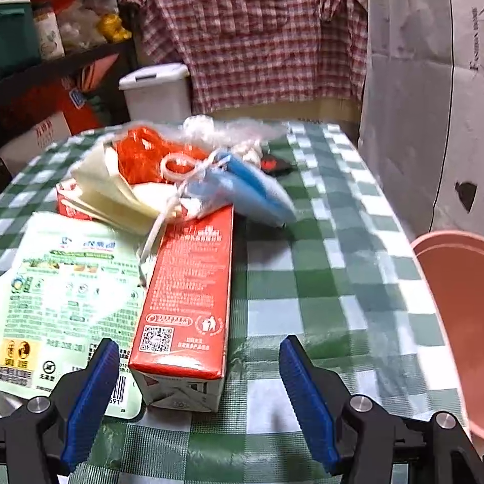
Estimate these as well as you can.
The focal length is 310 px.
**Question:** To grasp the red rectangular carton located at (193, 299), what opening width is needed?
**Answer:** 0.038 m

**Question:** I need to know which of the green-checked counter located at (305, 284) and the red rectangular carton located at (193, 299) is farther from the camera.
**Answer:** The green-checked counter

